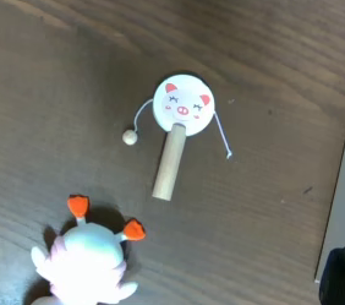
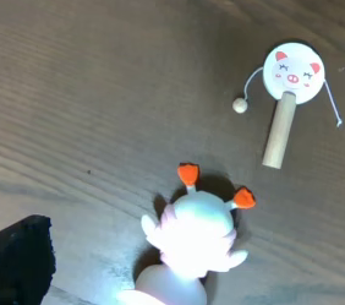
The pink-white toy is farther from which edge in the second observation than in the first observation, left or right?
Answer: Left
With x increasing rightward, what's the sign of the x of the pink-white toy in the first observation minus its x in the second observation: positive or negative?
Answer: Negative
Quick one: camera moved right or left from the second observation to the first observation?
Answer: Right
